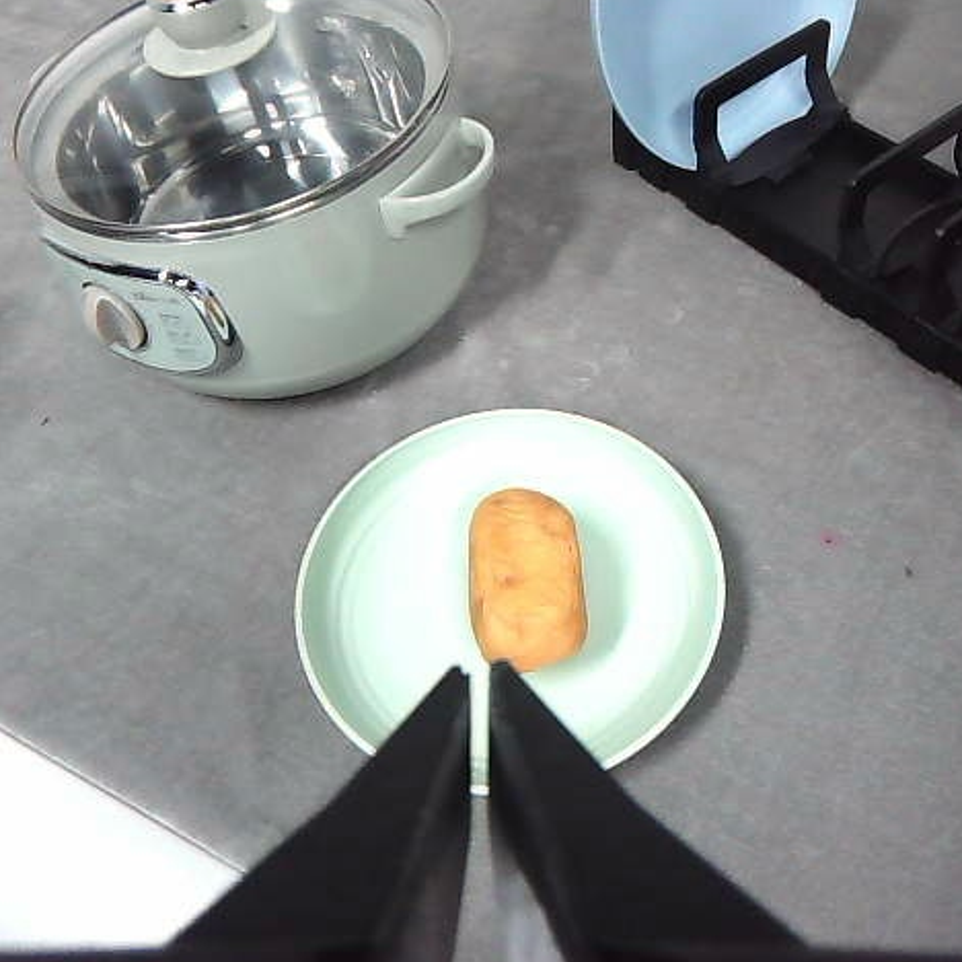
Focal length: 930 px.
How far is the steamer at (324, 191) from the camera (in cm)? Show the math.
Physical size ≈ 23.0 cm
Opposite edges: (31, 191), (486, 191)
Size in the image = 486 - 31 = 455 px
Distance from the camera = focal length · physical size / size in the image = 930 · 23.0 / 455 = 47.0 cm
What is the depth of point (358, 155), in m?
0.59
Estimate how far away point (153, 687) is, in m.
0.45
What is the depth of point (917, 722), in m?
0.40
